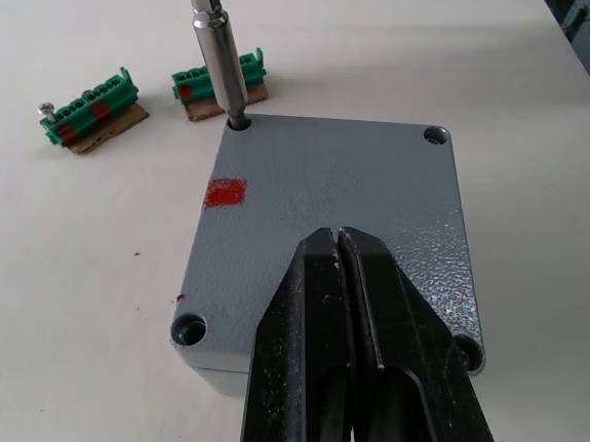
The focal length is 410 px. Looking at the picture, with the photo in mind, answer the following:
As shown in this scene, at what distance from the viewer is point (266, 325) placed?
0.07 m

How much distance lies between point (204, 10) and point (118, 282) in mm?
110

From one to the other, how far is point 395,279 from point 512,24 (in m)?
0.26

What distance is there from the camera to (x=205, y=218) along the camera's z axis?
11.4cm

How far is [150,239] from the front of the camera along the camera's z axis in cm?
17.1

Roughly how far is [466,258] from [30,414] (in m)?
0.15

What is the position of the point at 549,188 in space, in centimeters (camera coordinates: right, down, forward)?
(12.0, -1.5, 18.7)

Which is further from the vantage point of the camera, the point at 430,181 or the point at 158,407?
the point at 158,407

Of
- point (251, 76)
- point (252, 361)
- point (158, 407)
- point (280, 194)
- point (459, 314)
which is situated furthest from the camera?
point (251, 76)

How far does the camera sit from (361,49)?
9.41 inches

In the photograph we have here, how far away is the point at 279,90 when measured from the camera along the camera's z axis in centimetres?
22.1

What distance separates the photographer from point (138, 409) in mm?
137

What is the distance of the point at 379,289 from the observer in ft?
0.24

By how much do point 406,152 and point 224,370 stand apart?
0.264 ft

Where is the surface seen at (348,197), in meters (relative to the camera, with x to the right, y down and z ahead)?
(0.015, -0.007, 0.112)

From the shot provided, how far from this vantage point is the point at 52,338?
0.489 ft

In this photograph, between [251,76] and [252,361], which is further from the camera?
[251,76]

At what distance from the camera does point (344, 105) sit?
215 mm

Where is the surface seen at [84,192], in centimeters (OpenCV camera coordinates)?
(-9.7, -1.3, 18.5)

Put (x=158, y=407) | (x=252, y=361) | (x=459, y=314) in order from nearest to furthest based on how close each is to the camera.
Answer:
(x=252, y=361)
(x=459, y=314)
(x=158, y=407)

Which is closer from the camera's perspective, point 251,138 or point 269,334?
point 269,334

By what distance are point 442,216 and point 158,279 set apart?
0.363 feet
